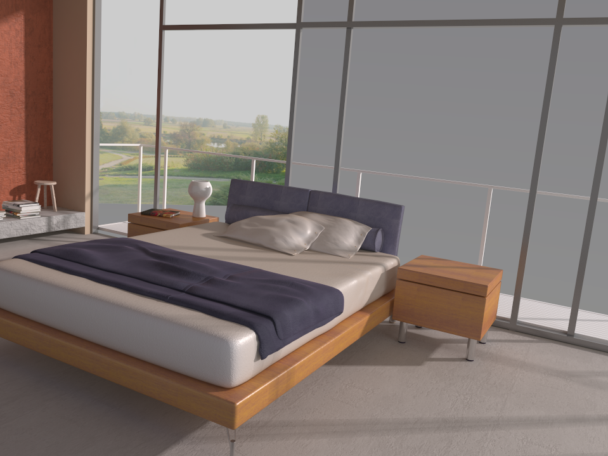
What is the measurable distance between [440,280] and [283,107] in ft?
71.7

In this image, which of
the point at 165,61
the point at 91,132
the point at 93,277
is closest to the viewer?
the point at 93,277

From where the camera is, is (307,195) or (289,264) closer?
(289,264)

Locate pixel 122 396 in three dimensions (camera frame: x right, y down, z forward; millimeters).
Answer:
(-976, 904, 3033)

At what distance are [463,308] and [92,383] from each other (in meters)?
2.37

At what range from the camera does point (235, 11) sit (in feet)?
76.4

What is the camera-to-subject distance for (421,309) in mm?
3944

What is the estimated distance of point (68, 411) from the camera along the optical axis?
284 cm

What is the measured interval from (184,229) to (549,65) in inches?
123

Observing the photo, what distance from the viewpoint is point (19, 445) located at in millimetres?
2527

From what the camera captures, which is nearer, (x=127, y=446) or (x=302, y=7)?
(x=127, y=446)

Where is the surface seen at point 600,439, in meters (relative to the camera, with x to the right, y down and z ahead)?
(1.56, 1.12, 2.98)

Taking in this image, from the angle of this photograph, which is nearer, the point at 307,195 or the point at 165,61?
the point at 307,195

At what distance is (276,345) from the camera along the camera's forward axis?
8.88ft

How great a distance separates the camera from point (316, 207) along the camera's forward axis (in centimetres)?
479

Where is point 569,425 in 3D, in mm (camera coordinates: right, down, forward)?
(1457, 1088, 3098)

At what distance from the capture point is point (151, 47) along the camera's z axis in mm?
22394

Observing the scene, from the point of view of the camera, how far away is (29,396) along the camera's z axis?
2956 millimetres

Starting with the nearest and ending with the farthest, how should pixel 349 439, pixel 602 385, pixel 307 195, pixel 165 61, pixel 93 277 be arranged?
pixel 349 439 < pixel 93 277 < pixel 602 385 < pixel 307 195 < pixel 165 61

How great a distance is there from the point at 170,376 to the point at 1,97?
4.94 meters

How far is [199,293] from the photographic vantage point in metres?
2.95

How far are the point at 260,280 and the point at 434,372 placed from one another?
1.33 meters

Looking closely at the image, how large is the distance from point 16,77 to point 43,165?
41.4 inches
